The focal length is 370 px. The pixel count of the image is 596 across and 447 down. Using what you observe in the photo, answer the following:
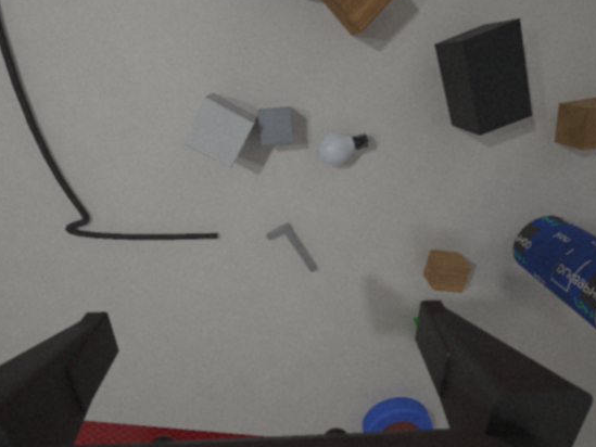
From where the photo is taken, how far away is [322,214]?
1.226 feet

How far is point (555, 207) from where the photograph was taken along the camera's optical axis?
38.5 cm

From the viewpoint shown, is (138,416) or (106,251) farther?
(138,416)

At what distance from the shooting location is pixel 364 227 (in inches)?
15.04

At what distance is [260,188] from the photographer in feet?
1.178

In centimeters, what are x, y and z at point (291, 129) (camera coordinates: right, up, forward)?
(-0.5, 7.9, 31.0)

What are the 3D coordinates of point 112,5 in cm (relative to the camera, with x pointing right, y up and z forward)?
(-14.6, 17.2, 29.1)

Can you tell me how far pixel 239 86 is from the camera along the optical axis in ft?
1.051

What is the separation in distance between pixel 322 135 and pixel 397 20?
11.4 cm

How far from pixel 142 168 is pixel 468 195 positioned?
0.320 meters

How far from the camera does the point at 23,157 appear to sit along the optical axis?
0.335 m

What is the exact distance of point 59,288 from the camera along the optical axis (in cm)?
39.1

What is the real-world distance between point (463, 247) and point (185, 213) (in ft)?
0.963

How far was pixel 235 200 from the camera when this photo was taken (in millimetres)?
362

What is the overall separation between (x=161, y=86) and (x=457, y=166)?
285mm
